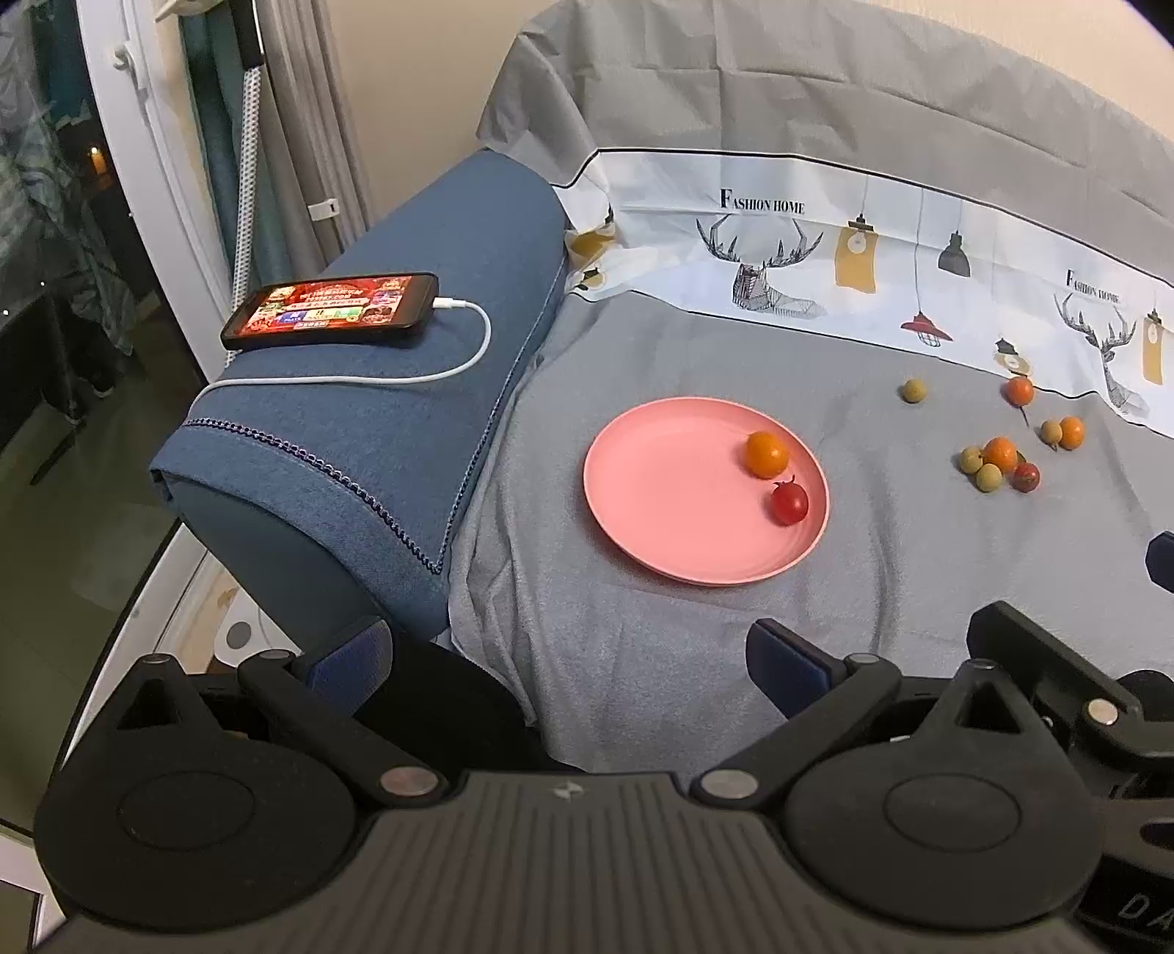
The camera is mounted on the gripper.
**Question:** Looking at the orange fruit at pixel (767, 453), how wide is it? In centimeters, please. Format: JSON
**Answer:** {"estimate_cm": 4}

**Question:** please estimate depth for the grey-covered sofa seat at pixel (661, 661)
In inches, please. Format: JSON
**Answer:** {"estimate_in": 14}

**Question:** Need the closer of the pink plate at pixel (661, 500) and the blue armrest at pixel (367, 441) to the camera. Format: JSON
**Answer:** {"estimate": "blue armrest"}

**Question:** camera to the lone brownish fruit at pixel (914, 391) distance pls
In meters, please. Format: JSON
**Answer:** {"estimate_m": 0.51}

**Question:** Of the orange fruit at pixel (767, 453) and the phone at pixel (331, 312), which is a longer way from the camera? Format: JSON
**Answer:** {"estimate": "orange fruit"}

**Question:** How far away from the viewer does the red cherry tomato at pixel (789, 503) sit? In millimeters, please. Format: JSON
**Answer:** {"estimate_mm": 409}

